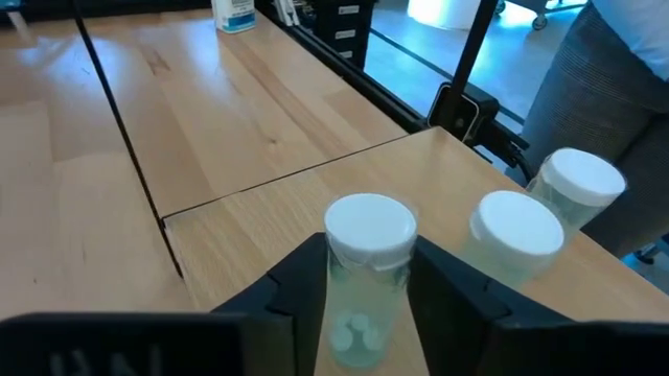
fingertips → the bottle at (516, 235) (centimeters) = 5
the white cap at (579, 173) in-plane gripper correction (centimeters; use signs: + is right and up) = 8, 2
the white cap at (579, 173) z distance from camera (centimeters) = 13
